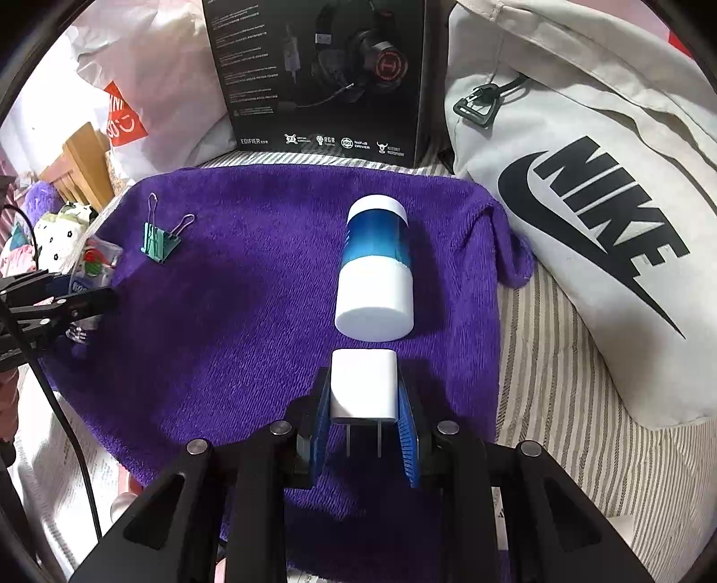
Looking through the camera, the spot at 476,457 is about 6.1 centimetres away.
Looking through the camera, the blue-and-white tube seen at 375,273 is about 11.8 centimetres away.
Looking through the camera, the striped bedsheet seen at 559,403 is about 11.9 centimetres away.
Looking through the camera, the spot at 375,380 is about 10.3 centimetres away.
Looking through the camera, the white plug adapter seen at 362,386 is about 10.3 centimetres away.
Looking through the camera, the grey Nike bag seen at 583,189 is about 10.1 centimetres away.
